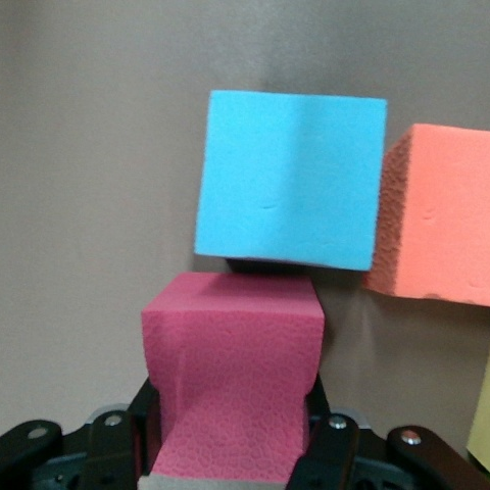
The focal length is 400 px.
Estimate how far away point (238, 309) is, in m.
0.13
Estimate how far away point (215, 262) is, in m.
0.20
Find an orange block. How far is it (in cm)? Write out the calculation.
Location: (480, 219)
Opposite edges: (473, 302), (488, 132)
Size in pixels = sqrt((488 - 473)**2 + (302 - 132)**2) = 171 px
Real size ~ 5.6 cm
Distance = focal length * real size / size in pixels = 400 * 5.6 / 171 = 13.1 cm
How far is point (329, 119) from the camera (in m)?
0.13
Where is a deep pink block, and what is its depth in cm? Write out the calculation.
Location: (233, 339)
Opposite edges: (149, 373), (314, 380)
Size in pixels = sqrt((314 - 149)**2 + (380 - 373)**2) = 165 px
Real size ~ 5.4 cm
Distance = focal length * real size / size in pixels = 400 * 5.4 / 165 = 13.1 cm
